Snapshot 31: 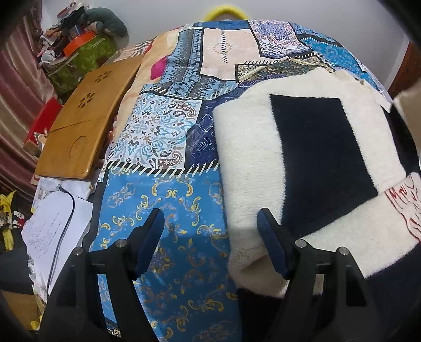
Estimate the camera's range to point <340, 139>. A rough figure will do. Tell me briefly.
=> 128 mm from the camera.
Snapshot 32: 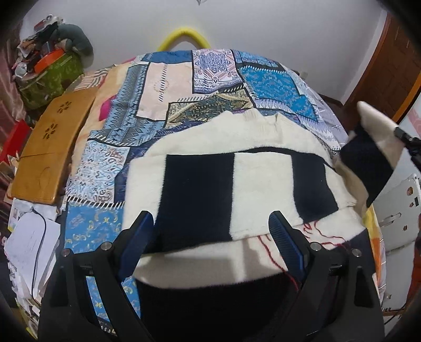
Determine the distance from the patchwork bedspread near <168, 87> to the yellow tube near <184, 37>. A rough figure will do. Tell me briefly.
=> 967 mm or so.
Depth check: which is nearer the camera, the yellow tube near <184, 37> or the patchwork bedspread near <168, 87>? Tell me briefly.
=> the patchwork bedspread
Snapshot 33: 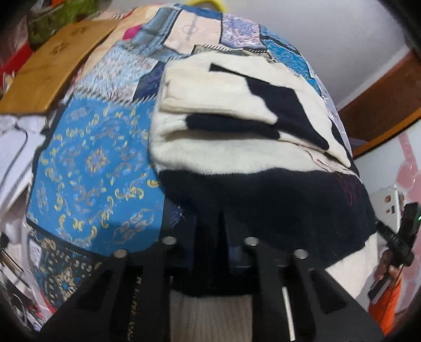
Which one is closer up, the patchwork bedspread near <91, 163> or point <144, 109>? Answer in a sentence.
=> I'd say the patchwork bedspread near <91, 163>.
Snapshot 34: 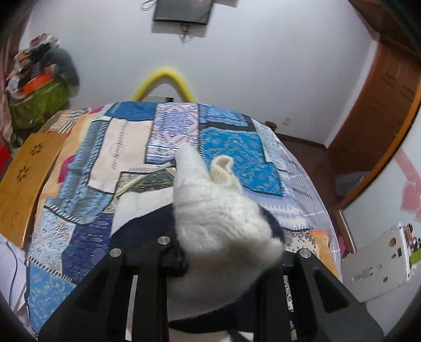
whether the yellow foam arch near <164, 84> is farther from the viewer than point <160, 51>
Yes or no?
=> yes
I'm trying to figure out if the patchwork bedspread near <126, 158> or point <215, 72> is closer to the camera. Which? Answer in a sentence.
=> It looks like the patchwork bedspread near <126, 158> is nearer.
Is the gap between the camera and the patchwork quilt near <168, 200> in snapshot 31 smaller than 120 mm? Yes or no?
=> no
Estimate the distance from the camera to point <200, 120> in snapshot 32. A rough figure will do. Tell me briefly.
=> 335 mm from the camera.
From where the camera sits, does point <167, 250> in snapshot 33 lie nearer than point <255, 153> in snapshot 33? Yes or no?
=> yes
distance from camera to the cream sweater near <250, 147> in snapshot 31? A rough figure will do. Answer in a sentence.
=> I'd say 139 mm.
